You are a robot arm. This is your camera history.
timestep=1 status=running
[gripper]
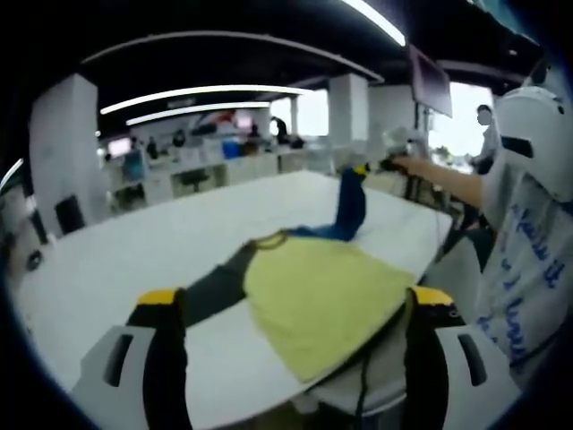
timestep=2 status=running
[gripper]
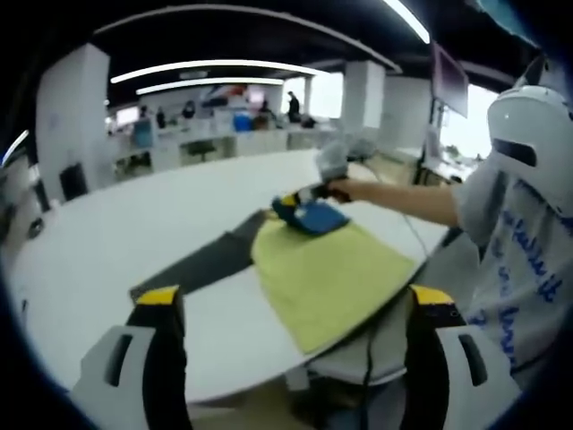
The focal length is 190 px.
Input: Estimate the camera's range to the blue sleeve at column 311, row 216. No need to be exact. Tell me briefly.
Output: Roughly 612 mm.
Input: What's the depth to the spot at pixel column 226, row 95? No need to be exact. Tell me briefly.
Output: Somewhere near 5446 mm.
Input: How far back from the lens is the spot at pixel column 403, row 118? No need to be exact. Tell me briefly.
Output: Estimated at 4157 mm.
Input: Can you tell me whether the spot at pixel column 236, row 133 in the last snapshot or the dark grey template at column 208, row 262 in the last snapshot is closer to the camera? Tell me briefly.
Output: Should be the dark grey template at column 208, row 262 in the last snapshot.
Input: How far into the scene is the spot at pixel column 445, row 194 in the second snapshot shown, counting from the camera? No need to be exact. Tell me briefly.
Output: About 293 mm.
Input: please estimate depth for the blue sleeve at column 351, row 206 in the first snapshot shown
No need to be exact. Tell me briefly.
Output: Its depth is about 588 mm.
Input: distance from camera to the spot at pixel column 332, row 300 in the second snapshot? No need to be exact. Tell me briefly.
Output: About 344 mm.
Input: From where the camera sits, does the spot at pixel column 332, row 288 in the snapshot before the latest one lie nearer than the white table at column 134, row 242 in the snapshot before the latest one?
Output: Yep.
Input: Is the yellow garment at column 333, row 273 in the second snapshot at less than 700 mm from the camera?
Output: Yep.
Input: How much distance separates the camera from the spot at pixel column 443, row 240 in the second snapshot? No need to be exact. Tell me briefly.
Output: About 529 mm from the camera.
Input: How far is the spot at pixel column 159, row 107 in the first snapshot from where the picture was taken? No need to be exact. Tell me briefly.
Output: Looks like 4594 mm.
